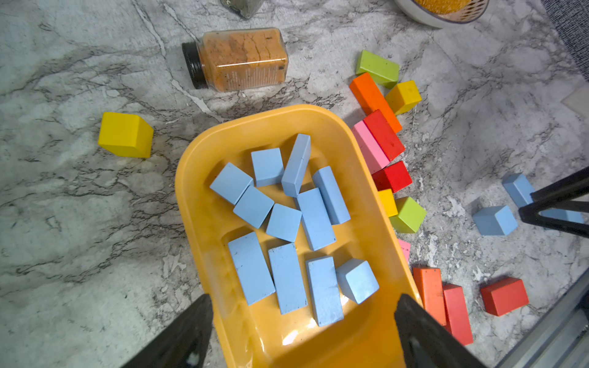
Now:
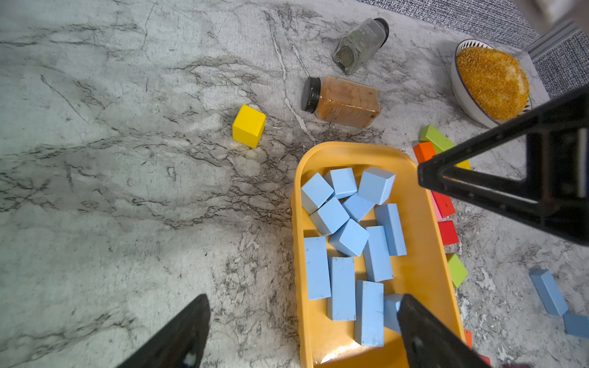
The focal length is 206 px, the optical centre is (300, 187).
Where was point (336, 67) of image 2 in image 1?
[230, 13]
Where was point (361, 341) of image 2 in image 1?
[318, 322]
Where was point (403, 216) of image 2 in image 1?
[340, 177]
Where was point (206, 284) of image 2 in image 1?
[136, 325]
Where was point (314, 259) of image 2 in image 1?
[247, 260]
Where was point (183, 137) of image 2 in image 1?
[53, 176]
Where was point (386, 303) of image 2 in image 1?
[340, 275]
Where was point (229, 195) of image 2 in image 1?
[134, 223]
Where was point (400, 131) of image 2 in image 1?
[329, 71]
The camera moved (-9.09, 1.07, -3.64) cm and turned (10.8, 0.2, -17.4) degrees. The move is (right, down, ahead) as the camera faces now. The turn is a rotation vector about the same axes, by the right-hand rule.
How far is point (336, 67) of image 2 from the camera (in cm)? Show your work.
Same point in image 1: (230, 13)
Lens distortion: small, but non-square pixels can throw off triangulation
Depth by eye ~ 33.7 cm
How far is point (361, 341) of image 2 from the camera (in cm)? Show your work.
Same point in image 1: (318, 322)
Lens distortion: small, but non-square pixels can throw off triangulation
Depth by eye ~ 21.6 cm
